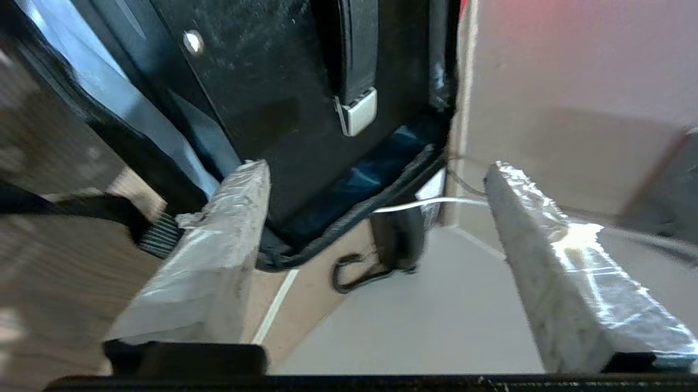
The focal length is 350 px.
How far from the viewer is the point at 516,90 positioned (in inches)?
18.17

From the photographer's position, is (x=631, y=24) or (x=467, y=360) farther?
(x=467, y=360)

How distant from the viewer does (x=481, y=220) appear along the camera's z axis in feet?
2.322

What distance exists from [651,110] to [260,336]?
1.914 ft

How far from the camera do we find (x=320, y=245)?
0.838ft

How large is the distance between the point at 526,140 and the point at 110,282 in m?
0.531

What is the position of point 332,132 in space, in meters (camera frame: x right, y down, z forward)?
(-0.013, -0.045, 0.245)

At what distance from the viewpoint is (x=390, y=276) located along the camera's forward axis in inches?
29.88

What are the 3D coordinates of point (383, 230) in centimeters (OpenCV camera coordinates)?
(6.0, 6.2, 64.7)

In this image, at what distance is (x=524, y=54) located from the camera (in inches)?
16.60

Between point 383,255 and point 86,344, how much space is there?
1.644 feet

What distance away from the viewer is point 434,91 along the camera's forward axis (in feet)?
0.985

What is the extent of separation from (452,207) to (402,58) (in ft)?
1.770

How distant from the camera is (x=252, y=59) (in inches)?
6.88

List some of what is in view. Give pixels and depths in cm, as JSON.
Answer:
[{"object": "case", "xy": [272, 92], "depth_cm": 19.3}, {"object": "clasp", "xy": [357, 111], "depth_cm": 23.7}]

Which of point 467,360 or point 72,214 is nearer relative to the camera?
point 72,214

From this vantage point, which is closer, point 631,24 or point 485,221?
point 631,24

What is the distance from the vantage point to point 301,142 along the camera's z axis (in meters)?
0.227
